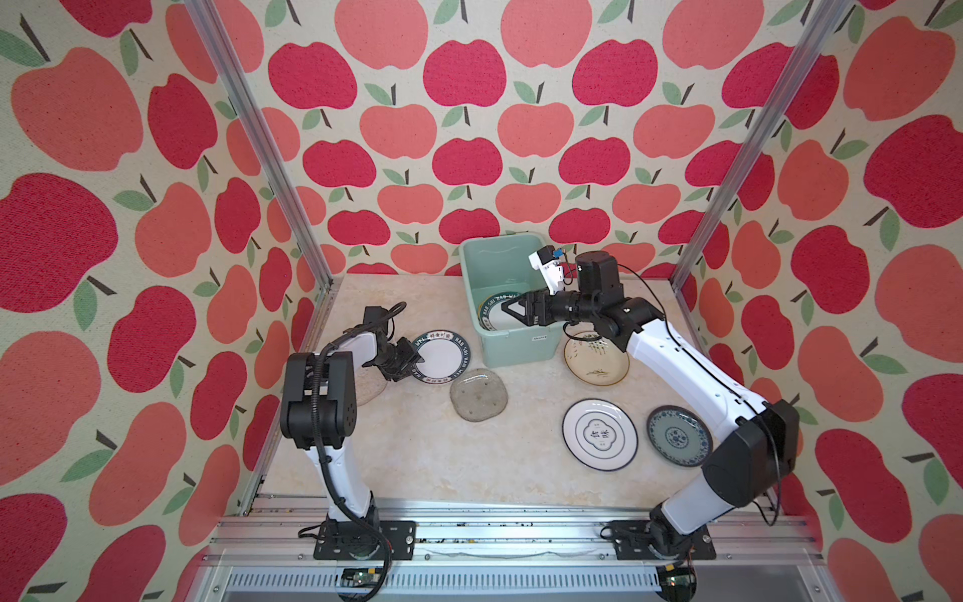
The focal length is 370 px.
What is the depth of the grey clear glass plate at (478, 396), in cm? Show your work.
Real size ≈ 15.1 cm
Endpoints: (458, 375), (498, 416)
Size in the image = √((498 - 458)² + (416 - 375)²) = 57 px
Distance from the camera = focal length × real size / size in the image = 370 × 15.1 / 57 = 98.0 cm
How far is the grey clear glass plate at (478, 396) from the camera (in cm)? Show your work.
Real size ≈ 14.5 cm
Endpoints: (459, 415), (498, 376)
Size in the image = √((498 - 459)² + (415 - 376)²) = 55 px
Distance from the camera = focal length × real size / size in the image = 370 × 14.5 / 55 = 97.5 cm
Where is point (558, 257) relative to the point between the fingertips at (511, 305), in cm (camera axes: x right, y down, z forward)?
8.5, -9.0, -6.5
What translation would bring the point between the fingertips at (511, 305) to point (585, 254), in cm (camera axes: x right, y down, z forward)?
11.9, -8.6, -12.4
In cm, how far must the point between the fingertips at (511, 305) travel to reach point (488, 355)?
24.8
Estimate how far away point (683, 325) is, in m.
1.136
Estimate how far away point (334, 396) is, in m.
0.533
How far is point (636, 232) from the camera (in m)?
1.139
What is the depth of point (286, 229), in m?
1.067
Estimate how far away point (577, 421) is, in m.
0.916
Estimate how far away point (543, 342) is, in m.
0.949
